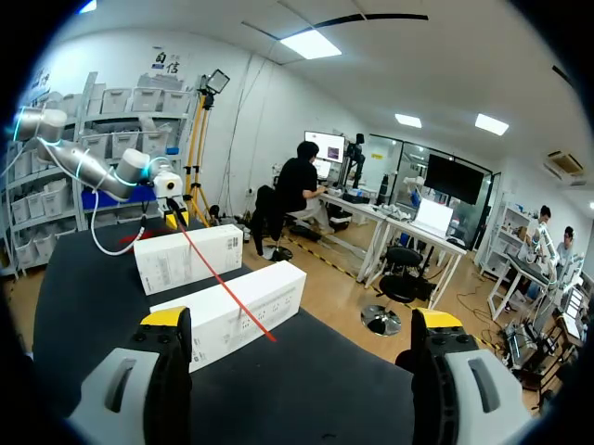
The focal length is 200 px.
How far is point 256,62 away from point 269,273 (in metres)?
3.184

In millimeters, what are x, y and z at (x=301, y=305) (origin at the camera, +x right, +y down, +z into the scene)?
(-5, 631, 1482)

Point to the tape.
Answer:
(218, 279)

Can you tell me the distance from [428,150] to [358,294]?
16.659ft

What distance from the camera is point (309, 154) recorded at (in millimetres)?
1936

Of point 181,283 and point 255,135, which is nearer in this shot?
point 181,283

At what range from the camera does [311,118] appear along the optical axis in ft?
11.414

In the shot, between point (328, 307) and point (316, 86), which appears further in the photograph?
point (316, 86)

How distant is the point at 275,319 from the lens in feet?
1.109

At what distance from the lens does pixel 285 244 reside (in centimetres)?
247.1

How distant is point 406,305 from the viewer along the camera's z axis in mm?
1644

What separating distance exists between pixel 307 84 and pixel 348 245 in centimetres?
305.5

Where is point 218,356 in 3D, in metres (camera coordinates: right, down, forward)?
(-0.135, 0.211, 0.246)

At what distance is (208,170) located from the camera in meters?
2.325

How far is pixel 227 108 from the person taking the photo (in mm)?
2173

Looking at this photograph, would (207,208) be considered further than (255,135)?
No

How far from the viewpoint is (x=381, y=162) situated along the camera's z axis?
5.379 m

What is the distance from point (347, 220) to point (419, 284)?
1.733 m
